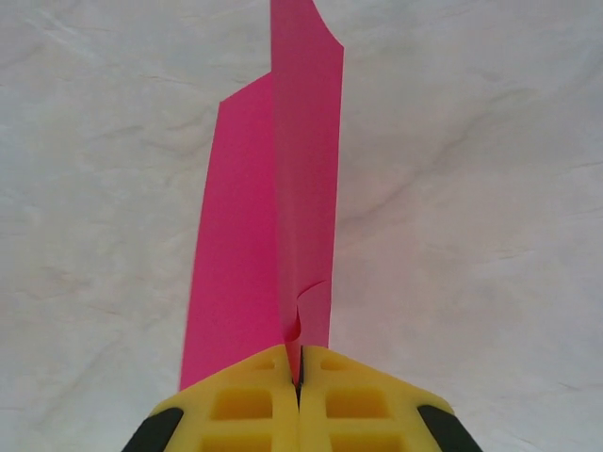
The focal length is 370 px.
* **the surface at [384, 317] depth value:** 25 cm
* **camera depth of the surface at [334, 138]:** 28 cm
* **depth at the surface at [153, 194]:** 33 cm
